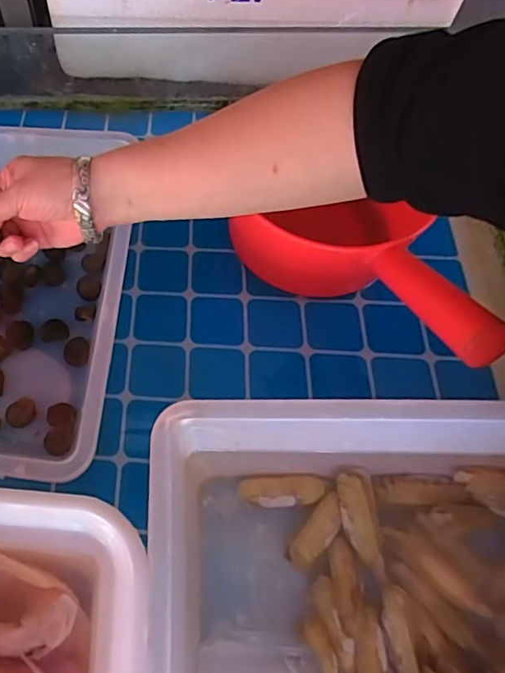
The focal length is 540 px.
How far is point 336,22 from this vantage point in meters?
0.580

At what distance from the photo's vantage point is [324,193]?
0.390 metres

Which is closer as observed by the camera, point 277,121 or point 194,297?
point 277,121

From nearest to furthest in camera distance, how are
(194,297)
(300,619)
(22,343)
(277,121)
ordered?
(277,121), (300,619), (22,343), (194,297)

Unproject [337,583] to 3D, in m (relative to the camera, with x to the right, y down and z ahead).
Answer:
(0.045, 0.159, 0.414)

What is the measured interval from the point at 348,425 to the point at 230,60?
42.6 centimetres

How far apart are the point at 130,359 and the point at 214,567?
0.182 m

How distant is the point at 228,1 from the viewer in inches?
21.74

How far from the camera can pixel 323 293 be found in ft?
1.742

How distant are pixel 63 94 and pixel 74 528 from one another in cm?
52.2

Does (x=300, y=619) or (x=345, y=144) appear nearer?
(x=345, y=144)

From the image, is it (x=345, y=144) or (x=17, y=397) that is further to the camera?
(x=17, y=397)

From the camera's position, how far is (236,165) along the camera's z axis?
365 millimetres

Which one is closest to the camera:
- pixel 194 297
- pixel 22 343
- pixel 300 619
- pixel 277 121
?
pixel 277 121

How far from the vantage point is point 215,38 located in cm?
55.4

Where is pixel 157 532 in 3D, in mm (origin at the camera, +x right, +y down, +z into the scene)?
(-64, 116, 344)

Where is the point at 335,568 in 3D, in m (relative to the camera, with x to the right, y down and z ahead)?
(0.045, 0.152, 0.420)

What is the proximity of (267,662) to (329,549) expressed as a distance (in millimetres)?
96

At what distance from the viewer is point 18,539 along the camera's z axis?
29.6cm

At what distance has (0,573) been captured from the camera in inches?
11.71

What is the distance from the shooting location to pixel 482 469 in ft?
1.478

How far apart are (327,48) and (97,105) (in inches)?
10.73

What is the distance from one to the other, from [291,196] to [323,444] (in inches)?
6.90
